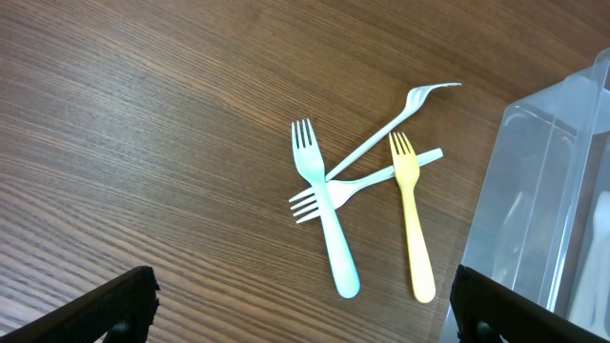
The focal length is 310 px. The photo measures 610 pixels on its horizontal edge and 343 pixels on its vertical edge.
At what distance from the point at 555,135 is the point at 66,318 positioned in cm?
43.2

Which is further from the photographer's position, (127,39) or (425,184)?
(425,184)

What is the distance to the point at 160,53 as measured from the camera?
26.0 centimetres

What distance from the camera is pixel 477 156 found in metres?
0.317

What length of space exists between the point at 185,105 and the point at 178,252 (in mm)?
121

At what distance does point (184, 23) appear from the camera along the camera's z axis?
26.8 centimetres

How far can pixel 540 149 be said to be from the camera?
335 mm

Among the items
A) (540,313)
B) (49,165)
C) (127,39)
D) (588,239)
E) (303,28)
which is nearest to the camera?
(540,313)

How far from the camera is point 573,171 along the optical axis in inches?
8.81

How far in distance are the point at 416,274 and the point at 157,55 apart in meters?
0.297

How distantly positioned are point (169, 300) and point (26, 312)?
95mm

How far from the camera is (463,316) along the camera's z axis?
0.088m

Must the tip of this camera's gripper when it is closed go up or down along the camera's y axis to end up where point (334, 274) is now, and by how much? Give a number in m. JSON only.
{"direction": "down", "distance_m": 0.054}

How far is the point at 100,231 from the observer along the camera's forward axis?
0.768 ft

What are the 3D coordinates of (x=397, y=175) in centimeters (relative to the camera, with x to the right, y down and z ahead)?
(8.6, 0.3, 28.7)

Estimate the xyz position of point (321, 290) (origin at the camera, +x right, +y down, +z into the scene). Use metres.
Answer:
(0.014, 0.101, 0.265)

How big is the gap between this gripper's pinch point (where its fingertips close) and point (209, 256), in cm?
17.5

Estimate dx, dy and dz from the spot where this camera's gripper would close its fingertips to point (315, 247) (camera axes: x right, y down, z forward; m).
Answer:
(0.009, 0.031, 0.173)

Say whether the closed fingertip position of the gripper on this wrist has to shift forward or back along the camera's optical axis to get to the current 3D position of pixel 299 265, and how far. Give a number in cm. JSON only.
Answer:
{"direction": "forward", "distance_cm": 16.8}

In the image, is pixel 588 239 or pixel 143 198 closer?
pixel 143 198

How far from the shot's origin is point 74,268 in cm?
22.7

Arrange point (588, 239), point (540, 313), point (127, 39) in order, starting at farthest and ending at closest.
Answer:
point (588, 239), point (127, 39), point (540, 313)

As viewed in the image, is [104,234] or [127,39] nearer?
[104,234]

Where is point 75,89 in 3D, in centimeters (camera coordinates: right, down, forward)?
(-18.2, -6.6, 24.2)

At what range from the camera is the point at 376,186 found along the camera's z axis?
0.945 feet

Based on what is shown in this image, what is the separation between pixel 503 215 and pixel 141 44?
0.378 metres

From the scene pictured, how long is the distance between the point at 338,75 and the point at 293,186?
0.376ft
